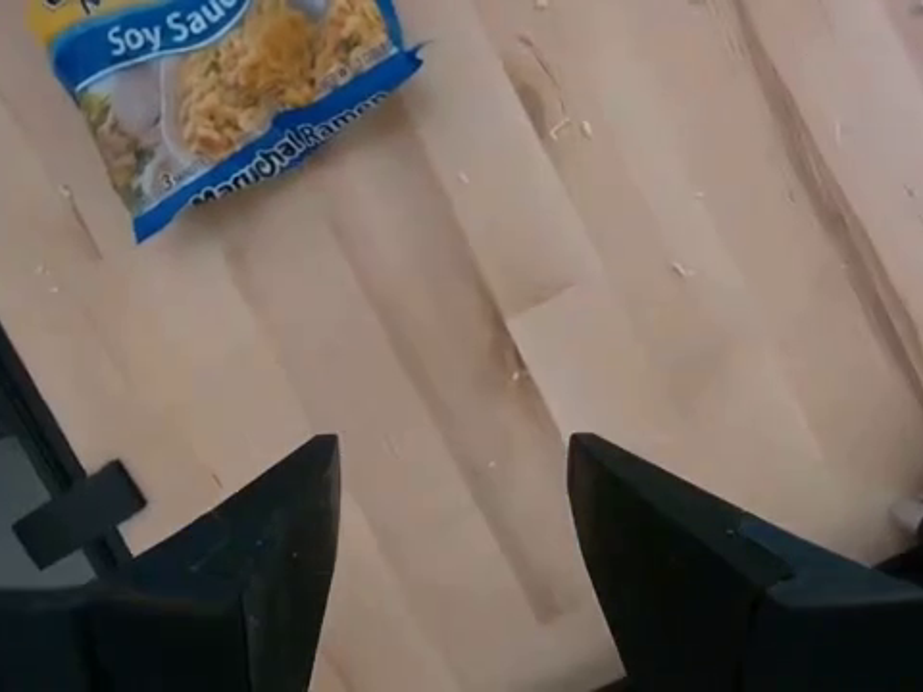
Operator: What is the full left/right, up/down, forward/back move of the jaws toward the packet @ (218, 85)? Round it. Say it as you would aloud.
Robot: three inches to the left, then three inches up, then six inches forward
